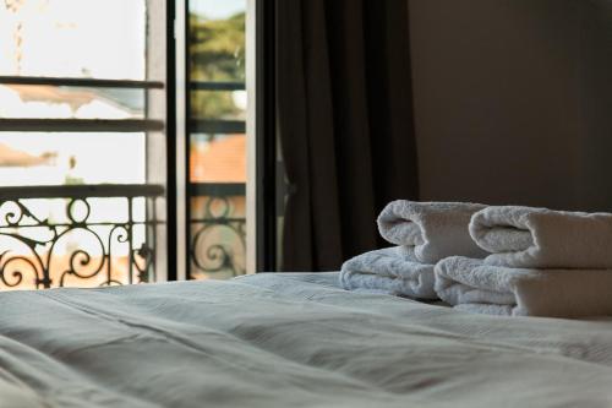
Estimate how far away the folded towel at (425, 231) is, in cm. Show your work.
Edges: (377, 220), (486, 254)
Physical span ≈ 20.8 cm
Span in the image = √((486 − 377)² + (254 − 220)²) = 114 px
Focal length ≈ 1010 px
Distance from the camera = focal length × physical span ÷ span in the image = 1010 × 20.8 ÷ 114 = 184.3 cm
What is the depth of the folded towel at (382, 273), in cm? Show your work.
Edges: (342, 265), (434, 278)
Physical span ≈ 17.6 cm
Span in the image = √((434 − 342)² + (278 − 265)²) = 93 px
Distance from the camera = focal length × physical span ÷ span in the image = 1010 × 17.6 ÷ 93 = 191.1 cm
